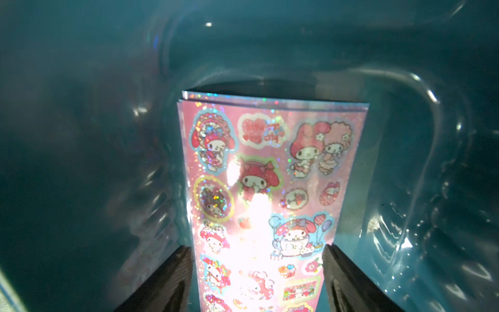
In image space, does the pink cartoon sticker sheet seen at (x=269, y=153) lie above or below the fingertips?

above

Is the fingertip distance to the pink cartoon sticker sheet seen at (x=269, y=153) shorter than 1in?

no

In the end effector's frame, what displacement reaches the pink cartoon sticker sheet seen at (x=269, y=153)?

0.3in to the right, 1.9in up, 0.7in forward

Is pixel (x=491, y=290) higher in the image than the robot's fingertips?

no

